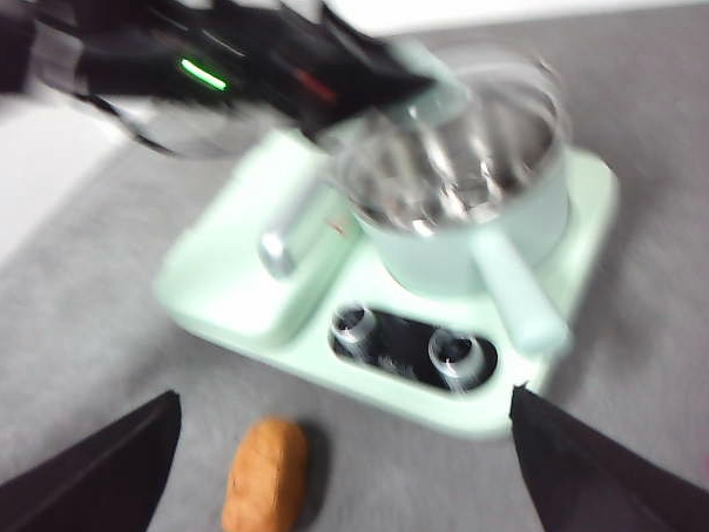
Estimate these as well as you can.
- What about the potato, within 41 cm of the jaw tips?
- Yes
